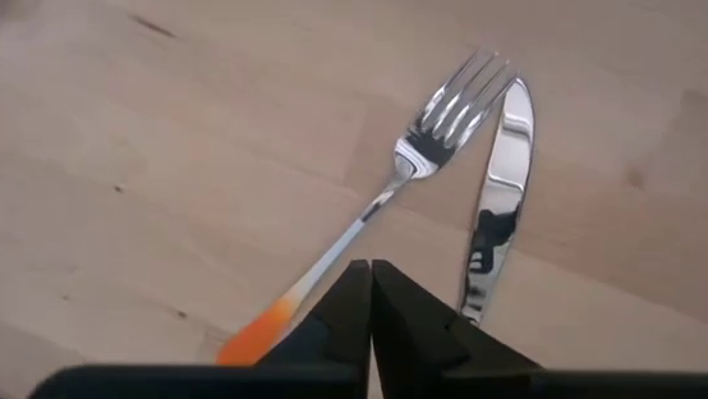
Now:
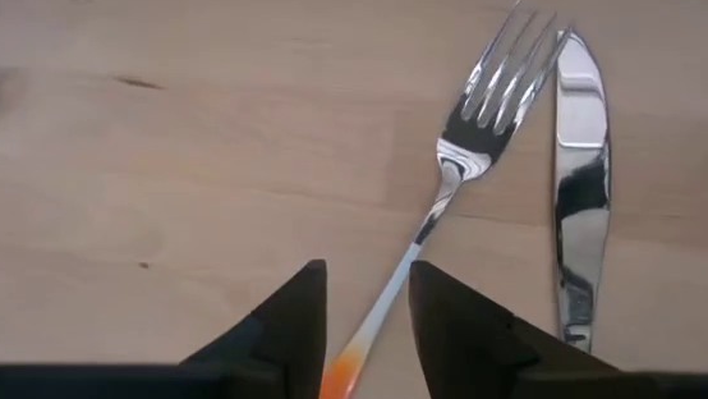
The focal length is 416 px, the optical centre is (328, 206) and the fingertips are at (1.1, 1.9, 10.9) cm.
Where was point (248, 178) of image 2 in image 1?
[232, 134]
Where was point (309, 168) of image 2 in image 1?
[287, 137]
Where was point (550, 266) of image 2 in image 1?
[463, 262]
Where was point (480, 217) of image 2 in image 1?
[417, 211]
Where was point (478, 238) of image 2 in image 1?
[412, 228]
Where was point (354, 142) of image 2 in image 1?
[330, 124]
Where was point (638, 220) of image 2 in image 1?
[537, 241]
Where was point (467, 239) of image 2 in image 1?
[403, 227]
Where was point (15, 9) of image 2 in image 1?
out of view
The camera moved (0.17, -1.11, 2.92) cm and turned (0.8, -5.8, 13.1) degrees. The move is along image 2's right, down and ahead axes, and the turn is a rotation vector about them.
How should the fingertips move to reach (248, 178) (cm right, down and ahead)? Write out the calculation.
Same point in image 1: (232, 134)
Lens distortion: small
With the camera's turn undone = (232, 134) rotated by (-0.8, 5.8, -13.1) degrees = (263, 160)
Shift in y = 160 - 178 = -18 px
Pixels from centre = 160 - 206 = -46 px
Depth = (focal length · move down - pixels from centre · move ahead) / shift = (416 · (-1.11) - (-46) · 2.92) / (-18) = (-461.76 - (-134.32)) / (-18) = -327.44 / (-18) = 18.2 cm
Right of the camera = (x - centre x) · depth / focal length = (248 - 328) · 18.2 / 416 = -3.5 cm
Down from the camera = (y - centre y) · depth / focal length = (178 - 206) · 18.2 / 416 = -1.2 cm
Offset = (right, down, depth) - fingertips = (-3.5, -1.2, 18.2) - (1.1, 1.9, 10.9) = (-4.6, -3.1, 7.3) cm
Between the fingers? no
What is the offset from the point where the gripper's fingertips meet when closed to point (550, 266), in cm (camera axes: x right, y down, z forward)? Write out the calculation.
Same point in image 1: (463, 262)
Lens distortion: small
With the camera's turn undone = (463, 262) rotated by (-0.8, 5.8, -13.1) degrees = (522, 232)
Shift in y = 232 - 266 = -34 px
Pixels from centre = 232 - 206 = 26 px
Depth = (focal length · move down - pixels from centre · move ahead) / shift = (416 · (-1.11) - 26 · 2.92) / (-34) = (-461.76 - 75.92) / (-34) = -537.68 / (-34) = 15.8 cm
Right of the camera = (x - centre x) · depth / focal length = (550 - 328) · 15.8 / 416 = 8.4 cm
Down from the camera = (y - centre y) · depth / focal length = (266 - 206) · 15.8 / 416 = 2.3 cm
Offset = (right, down, depth) - fingertips = (8.4, 2.3, 15.8) - (1.1, 1.9, 10.9) = (7.3, 0.4, 4.9) cm
Between the fingers? no
